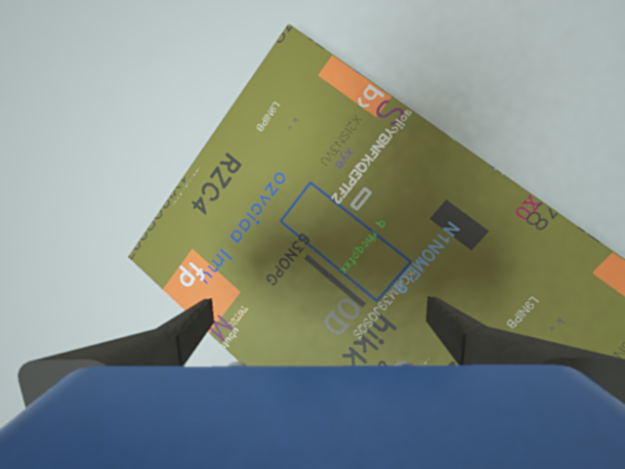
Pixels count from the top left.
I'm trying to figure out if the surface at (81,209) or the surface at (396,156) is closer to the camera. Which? the surface at (396,156)
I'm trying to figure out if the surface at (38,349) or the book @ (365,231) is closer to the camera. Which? the book @ (365,231)
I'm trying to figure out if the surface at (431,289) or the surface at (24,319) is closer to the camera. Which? the surface at (431,289)
